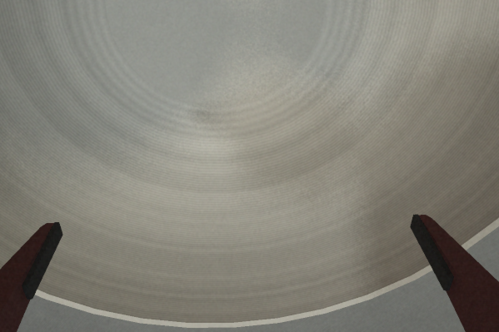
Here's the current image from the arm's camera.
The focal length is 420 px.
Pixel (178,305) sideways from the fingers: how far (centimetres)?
2.0 centimetres left
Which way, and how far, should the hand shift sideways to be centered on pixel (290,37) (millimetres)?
21 millimetres right
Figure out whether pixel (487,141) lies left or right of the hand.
right
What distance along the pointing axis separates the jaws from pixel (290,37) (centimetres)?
6.9 centimetres
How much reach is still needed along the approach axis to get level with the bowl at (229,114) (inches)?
2.7 inches
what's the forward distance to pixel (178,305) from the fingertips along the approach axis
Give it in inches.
0.7 inches
